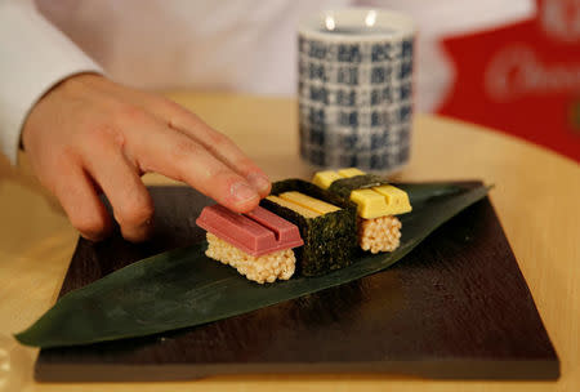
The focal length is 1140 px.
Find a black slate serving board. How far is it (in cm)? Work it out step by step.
Pixel: (340, 323)
Edge pixels: (43, 350), (534, 311)
Apparent span = √((534 - 43)² + (350 - 311)²) = 493 px
Real span ≈ 25.0 cm
Depth = focal length × real span / apparent span = 1140 × 25.0 / 493 = 57.8 cm
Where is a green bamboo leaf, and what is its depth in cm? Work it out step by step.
Pixel: (217, 284)
Edge pixels: (19, 338), (483, 195)
Apparent span = √((483 - 19)² + (338 - 195)²) = 486 px
Real span ≈ 25.8 cm
Depth = focal length × real span / apparent span = 1140 × 25.8 / 486 = 60.5 cm
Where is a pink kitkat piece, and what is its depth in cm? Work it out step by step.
Pixel: (250, 230)
Edge pixels: (197, 218), (303, 243)
Apparent span = √((303 - 197)² + (243 - 218)²) = 109 px
Real span ≈ 5.8 cm
Depth = focal length × real span / apparent span = 1140 × 5.8 / 109 = 60.7 cm
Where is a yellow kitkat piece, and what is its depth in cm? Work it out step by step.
Pixel: (369, 196)
Edge pixels: (316, 174), (409, 210)
Apparent span = √((409 - 316)² + (210 - 174)²) = 100 px
Real span ≈ 5.6 cm
Depth = focal length × real span / apparent span = 1140 × 5.6 / 100 = 63.8 cm
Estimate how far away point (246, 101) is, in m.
0.983
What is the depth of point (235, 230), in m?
0.613
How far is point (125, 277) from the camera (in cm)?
62.0
